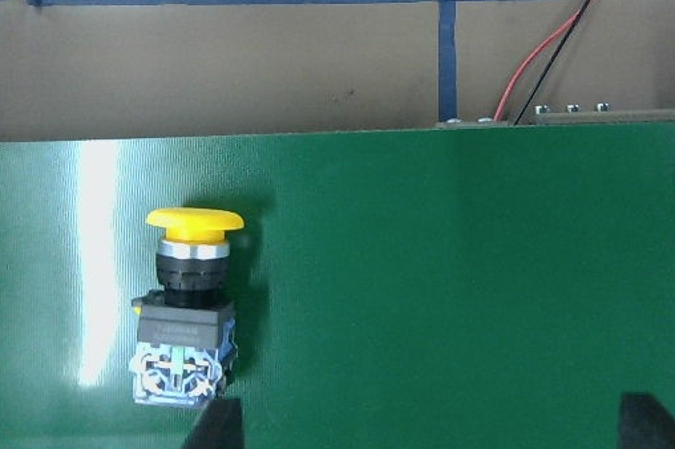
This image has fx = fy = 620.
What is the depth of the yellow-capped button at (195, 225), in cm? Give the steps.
Real size ≈ 4.3 cm
Opposite edges: (146, 222), (242, 228)
Size in pixels = √((242 − 146)² + (228 − 222)²) = 96 px
Distance from the camera = focal length × real size ÷ size in pixels = 620 × 4.3 ÷ 96 = 27.8 cm
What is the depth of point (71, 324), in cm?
28.1
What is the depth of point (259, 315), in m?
0.281
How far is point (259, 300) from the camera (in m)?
0.282
